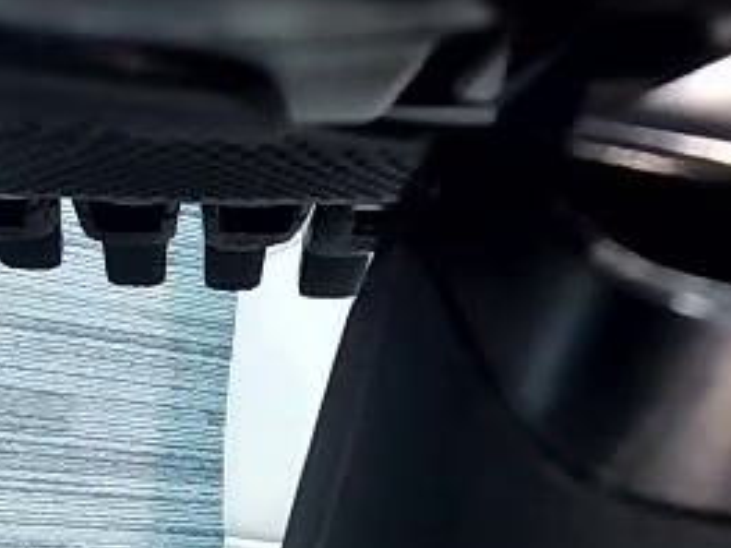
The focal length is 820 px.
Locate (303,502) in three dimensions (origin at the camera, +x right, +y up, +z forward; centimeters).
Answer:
(-0.6, -2.1, 7.4)

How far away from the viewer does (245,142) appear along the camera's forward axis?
65 millimetres

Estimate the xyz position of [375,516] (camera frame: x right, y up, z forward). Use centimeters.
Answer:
(0.1, -1.8, 6.2)

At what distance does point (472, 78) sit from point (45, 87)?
0.028 metres

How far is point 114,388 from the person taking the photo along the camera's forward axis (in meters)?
0.594

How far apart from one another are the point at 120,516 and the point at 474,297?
581 millimetres

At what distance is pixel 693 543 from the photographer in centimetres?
5.5

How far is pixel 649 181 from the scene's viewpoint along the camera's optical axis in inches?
2.33

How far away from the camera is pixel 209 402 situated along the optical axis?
0.634 m

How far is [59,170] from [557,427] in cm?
4.7

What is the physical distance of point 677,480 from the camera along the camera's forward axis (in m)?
0.054

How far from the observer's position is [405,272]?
63 mm

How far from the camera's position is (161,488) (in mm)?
600

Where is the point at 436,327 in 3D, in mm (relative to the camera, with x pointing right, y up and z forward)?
(5, -4, 60)

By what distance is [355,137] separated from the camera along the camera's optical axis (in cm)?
6.3
